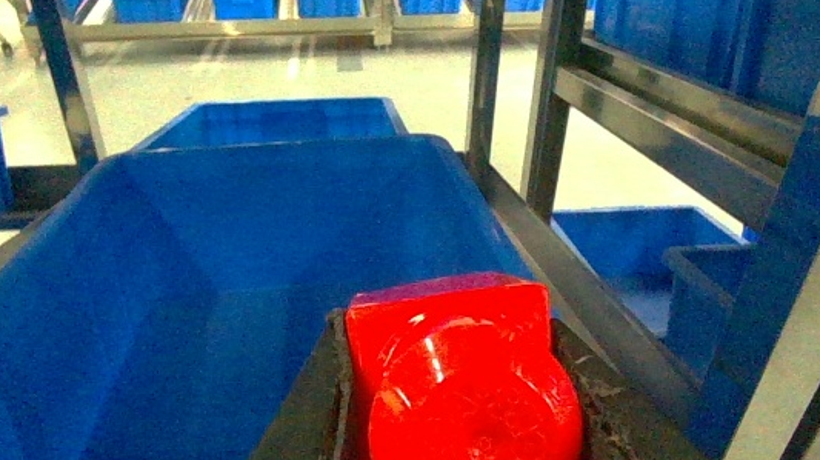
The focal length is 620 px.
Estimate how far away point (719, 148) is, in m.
0.59
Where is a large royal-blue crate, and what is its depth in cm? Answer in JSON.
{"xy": [102, 388], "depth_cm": 50.8}
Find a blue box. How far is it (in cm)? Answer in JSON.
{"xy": [262, 122], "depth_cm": 108.9}
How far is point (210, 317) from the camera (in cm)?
63.5
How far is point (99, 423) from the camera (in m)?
0.49
